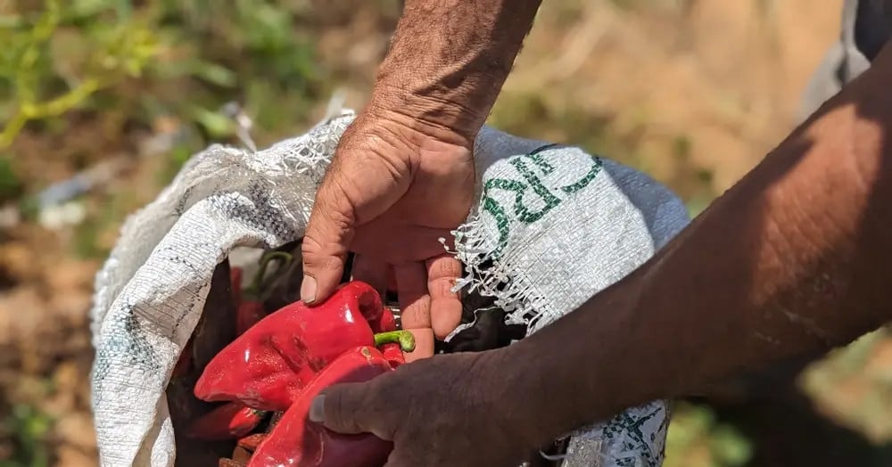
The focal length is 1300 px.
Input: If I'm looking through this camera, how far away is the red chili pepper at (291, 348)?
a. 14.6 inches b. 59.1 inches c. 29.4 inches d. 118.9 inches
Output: c.
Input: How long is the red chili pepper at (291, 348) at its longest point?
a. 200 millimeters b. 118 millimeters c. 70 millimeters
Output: b.
